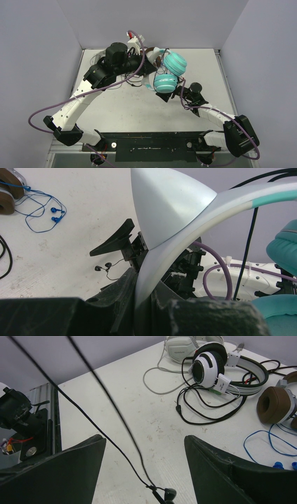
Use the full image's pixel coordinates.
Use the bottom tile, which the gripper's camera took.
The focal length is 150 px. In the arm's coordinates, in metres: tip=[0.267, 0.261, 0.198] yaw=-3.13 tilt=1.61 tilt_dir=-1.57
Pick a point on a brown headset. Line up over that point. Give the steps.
Brown headset: pixel (274, 404)
Spot straight below the gripper: (164, 496)
Offset right in the image ≈ 0.245 m
Offset up in the image ≈ 0.141 m
Image right, in the arm's axes = (cos(yaw), sin(yaw)) = (cos(-3.13), sin(-3.13)) = (-1.000, -0.012)
Image up, in the arm's axes = (-sin(yaw), cos(yaw)) = (0.012, -1.000)
Move = offset right × image right + offset up × image up = 0.245 × (-1.000, -0.012) + 0.141 × (0.012, -1.000) = (-0.243, -0.144) m
Goal = tip + move = (0.267, 0.261) + (-0.243, -0.144) = (0.024, 0.117) m
Length of the move = √((-0.243)² + (-0.144)²) = 0.282 m
Lined up already (within 0.02 m)? 0.282 ≥ 0.02, so no
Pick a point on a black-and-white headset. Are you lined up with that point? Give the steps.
Black-and-white headset: pixel (213, 365)
Spot straight below the gripper: (164, 496)
Offset right in the image ≈ 0.158 m
Offset up in the image ≈ 0.273 m
Image right, in the arm's axes = (cos(yaw), sin(yaw)) = (cos(-3.13), sin(-3.13)) = (-1.000, -0.012)
Image up, in the arm's axes = (-sin(yaw), cos(yaw)) = (0.012, -1.000)
Move = offset right × image right + offset up × image up = 0.158 × (-1.000, -0.012) + 0.273 × (0.012, -1.000) = (-0.155, -0.275) m
Goal = tip + move = (0.267, 0.261) + (-0.155, -0.275) = (0.112, -0.014) m
Length of the move = √((-0.155)² + (-0.275)²) = 0.316 m
Lined up (within 0.02 m)? 0.316 ≥ 0.02, so no
